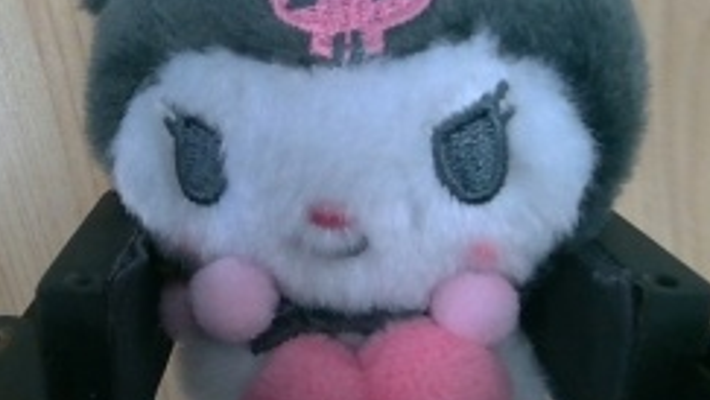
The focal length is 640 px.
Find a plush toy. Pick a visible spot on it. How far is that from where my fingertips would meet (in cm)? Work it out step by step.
Where the fingertips would meet: pixel (335, 220), depth ~ 11.2 cm
Plush toy: pixel (366, 71), depth ~ 6.9 cm
Ahead = object depth - fingertip depth = 6.9 - 11.2 = -4.3 cm
Right of the fingertips ~ 0.0 cm
Down from the fingertips ~ -1.9 cm
Distance = sqrt(ahead**2 + right**2 + down**2) = sqrt((-4.3)**2 + 0.0**2 + (-1.9)**2) = 4.7 cm
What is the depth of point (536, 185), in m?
0.07
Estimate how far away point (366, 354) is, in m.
0.07
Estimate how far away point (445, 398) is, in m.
0.07
